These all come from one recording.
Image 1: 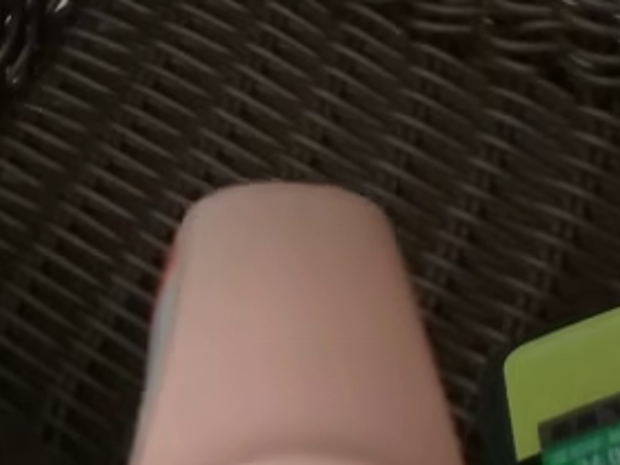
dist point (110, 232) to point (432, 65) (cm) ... 8
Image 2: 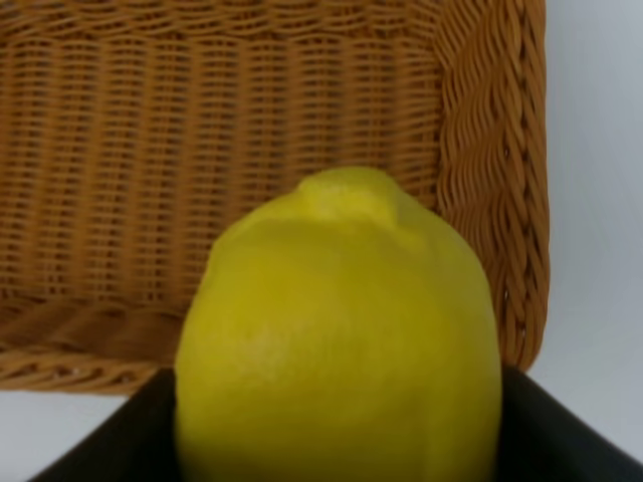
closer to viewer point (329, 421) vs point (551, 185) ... point (329, 421)
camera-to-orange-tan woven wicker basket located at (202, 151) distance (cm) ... 29
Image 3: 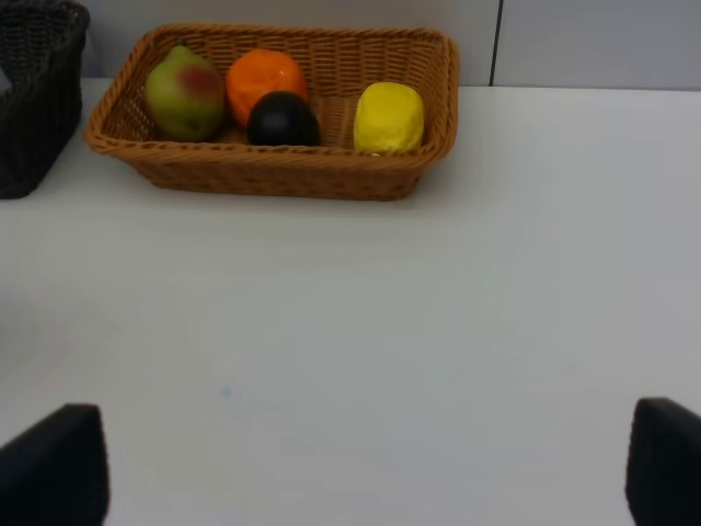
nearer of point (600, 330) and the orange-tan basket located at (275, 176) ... point (600, 330)
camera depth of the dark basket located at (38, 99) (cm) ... 54
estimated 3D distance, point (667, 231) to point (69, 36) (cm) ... 52
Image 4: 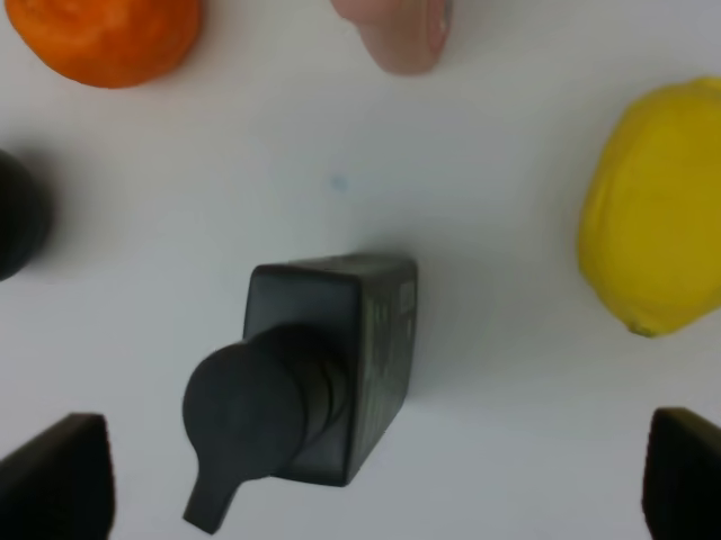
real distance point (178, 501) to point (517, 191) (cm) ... 21
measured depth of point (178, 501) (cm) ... 32
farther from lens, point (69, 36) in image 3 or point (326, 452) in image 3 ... point (69, 36) in image 3
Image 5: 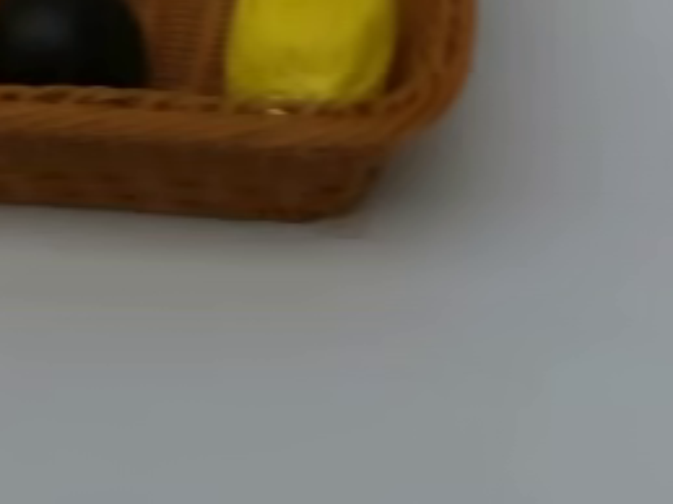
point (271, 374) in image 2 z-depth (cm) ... 9
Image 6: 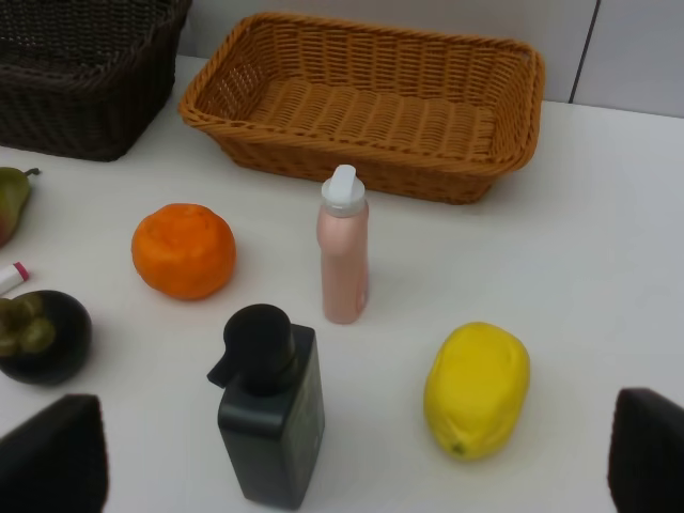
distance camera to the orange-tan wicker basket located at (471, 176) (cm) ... 50
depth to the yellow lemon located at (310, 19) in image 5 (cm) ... 52
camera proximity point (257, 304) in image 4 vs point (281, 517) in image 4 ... point (257, 304) in image 4
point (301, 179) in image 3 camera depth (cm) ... 52
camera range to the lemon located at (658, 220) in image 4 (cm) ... 22
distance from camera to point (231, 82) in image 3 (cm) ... 57
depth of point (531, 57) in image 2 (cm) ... 22
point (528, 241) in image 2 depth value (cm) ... 21
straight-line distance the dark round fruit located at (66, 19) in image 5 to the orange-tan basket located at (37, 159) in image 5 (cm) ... 5
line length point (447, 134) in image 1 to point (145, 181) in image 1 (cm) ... 7
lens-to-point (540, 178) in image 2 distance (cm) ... 21
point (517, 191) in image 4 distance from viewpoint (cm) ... 28
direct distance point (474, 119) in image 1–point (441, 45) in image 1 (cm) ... 2
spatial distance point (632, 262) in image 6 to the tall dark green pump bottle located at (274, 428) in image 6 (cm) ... 33
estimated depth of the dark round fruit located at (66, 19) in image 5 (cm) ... 52
